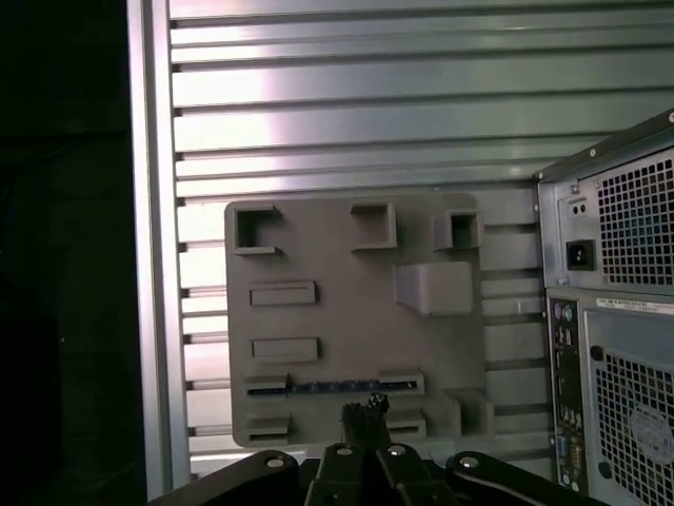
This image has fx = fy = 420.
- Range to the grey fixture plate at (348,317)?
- 35.6cm
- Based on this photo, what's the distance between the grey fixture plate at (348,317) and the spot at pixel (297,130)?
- 17.0cm
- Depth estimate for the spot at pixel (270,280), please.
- 35.6cm
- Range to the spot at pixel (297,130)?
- 36.8cm
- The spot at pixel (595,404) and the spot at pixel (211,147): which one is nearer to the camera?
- The spot at pixel (595,404)
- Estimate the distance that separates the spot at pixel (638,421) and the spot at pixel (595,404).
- 4.0cm
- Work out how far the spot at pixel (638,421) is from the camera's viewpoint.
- 25.6cm
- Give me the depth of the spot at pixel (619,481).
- 27.8cm
